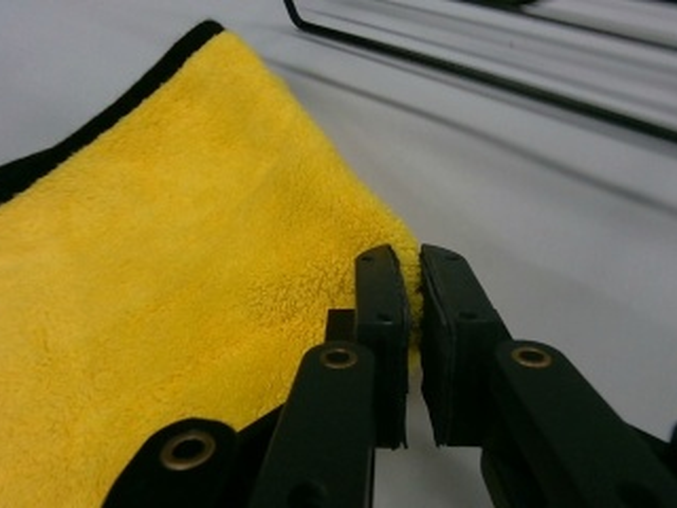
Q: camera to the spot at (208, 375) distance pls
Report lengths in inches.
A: 4.4 inches.
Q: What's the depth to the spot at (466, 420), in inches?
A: 3.0 inches.
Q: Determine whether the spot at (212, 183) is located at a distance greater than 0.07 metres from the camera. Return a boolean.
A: True
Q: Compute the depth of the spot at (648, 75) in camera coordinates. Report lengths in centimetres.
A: 15.8 centimetres.
